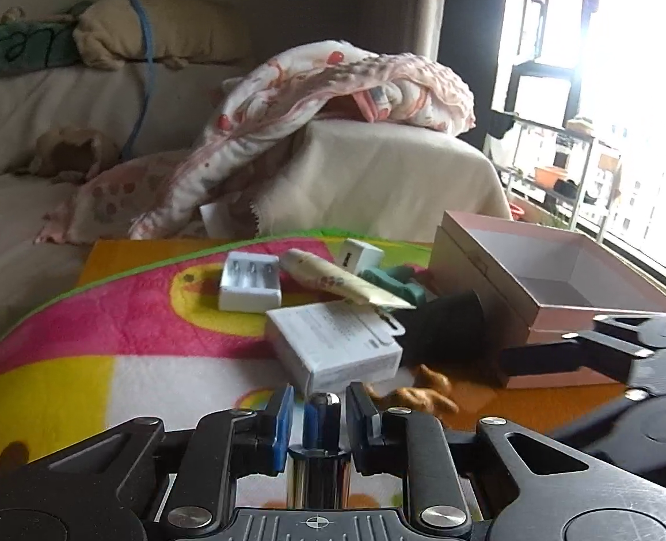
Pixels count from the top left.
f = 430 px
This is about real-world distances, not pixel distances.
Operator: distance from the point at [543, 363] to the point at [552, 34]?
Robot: approx. 295.9 cm
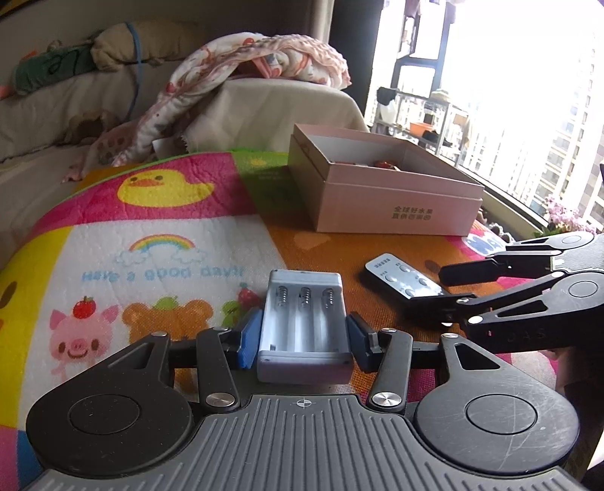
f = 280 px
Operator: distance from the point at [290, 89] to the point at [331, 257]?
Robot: approx. 35.6 cm
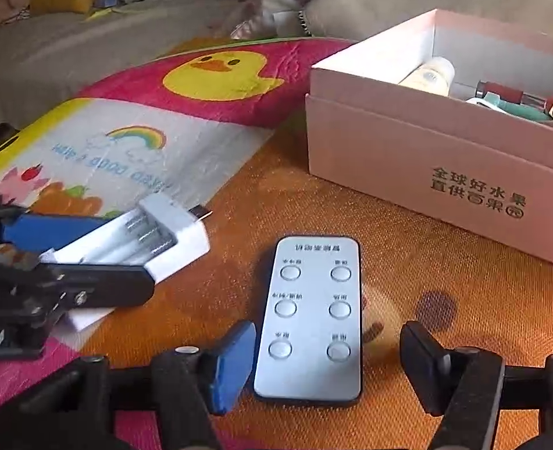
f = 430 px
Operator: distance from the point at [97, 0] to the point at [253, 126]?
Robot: approx. 143.2 cm
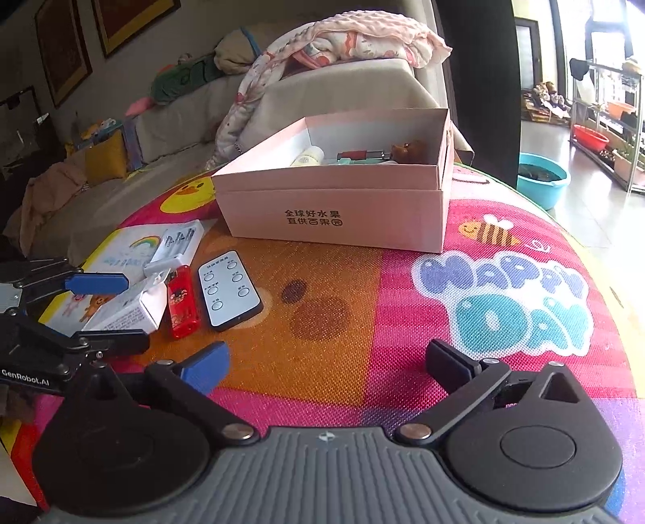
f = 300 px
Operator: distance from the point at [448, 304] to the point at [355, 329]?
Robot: approx. 6.0 cm
